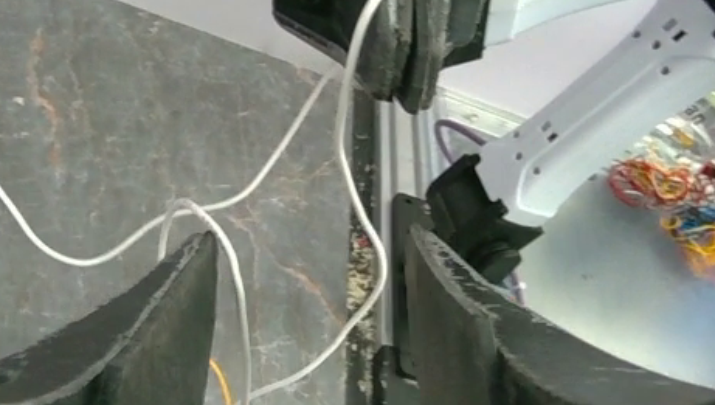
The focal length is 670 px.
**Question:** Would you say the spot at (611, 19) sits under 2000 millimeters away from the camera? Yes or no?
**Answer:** Yes.

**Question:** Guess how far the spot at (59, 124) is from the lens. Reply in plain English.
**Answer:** The camera is 568 millimeters from the spot at (59, 124).

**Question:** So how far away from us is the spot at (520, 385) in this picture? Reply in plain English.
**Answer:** The depth is 73 millimeters.

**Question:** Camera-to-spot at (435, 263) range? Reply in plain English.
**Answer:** I'd estimate 124 millimeters.

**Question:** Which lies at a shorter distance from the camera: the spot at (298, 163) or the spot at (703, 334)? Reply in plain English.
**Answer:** The spot at (298, 163) is closer to the camera.

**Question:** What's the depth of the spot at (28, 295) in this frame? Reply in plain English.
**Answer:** Approximately 471 millimeters.

